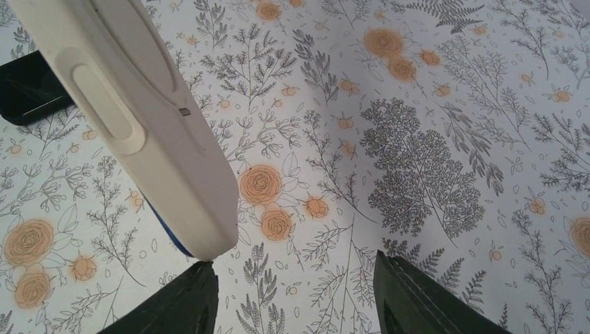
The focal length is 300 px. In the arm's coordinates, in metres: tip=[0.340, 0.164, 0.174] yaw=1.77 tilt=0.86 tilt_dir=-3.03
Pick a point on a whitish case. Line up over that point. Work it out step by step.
Whitish case: at (103, 50)
Where the gripper would land: (286, 290)
Gap right in the image ≈ -0.051 m
Gap up in the image ≈ 0.048 m
Image right, in the arm's axes = (cos(yaw), sin(yaw)) = (cos(1.77), sin(1.77)) = (-0.198, 0.980)
Image up, in the arm's axes = (-sin(yaw), cos(yaw)) = (-0.980, -0.198)
Move = gap right × image right + gap up × image up = -0.051 × (-0.198, 0.980) + 0.048 × (-0.980, -0.198) = (-0.037, -0.059) m
Goal = tip + move = (0.340, 0.164) + (-0.037, -0.059) = (0.303, 0.105) m
Length of the move = √((-0.037)² + (-0.059)²) = 0.070 m
Lined up before the move (within 0.02 m)? 0.070 ≥ 0.02, so no
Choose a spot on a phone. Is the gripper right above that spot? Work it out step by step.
Phone: at (33, 94)
Where the gripper would land: (286, 290)
Gap right in the image ≈ -0.256 m
Gap up in the image ≈ 0.179 m
Image right, in the arm's axes = (cos(yaw), sin(yaw)) = (cos(1.77), sin(1.77)) = (-0.198, 0.980)
Image up, in the arm's axes = (-sin(yaw), cos(yaw)) = (-0.980, -0.198)
Move = gap right × image right + gap up × image up = -0.256 × (-0.198, 0.980) + 0.179 × (-0.980, -0.198) = (-0.125, -0.286) m
Goal = tip + move = (0.340, 0.164) + (-0.125, -0.286) = (0.215, -0.122) m
Length of the move = √((-0.125)² + (-0.286)²) = 0.312 m
Lined up (within 0.02 m)? 0.312 ≥ 0.02, so no
